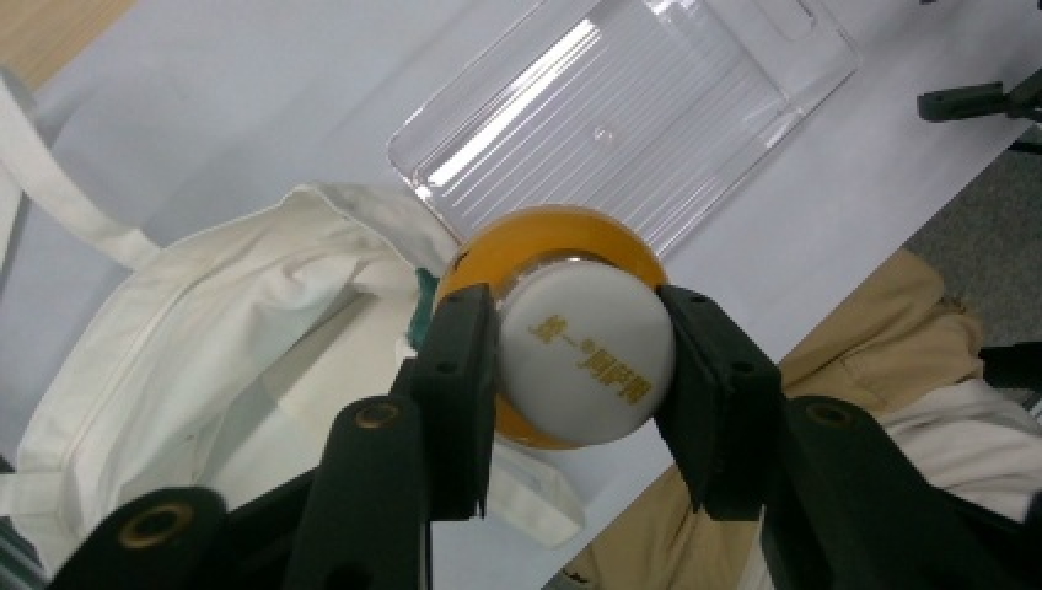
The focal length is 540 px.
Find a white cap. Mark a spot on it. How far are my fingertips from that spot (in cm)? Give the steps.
Where the fingertips would meet: pixel (566, 330), depth ~ 11.4 cm
White cap: pixel (583, 325), depth ~ 9.0 cm
Ahead = object depth - fingertip depth = 9.0 - 11.4 = -2.4 cm
Right of the fingertips ~ 0.1 cm
Down from the fingertips ~ -0.2 cm
Distance = sqrt(ahead**2 + right**2 + down**2) = sqrt((-2.4)**2 + 0.1**2 + (-0.2)**2) = 2.4 cm
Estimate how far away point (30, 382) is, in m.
0.372
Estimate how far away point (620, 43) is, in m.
0.380
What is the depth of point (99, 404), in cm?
34.7
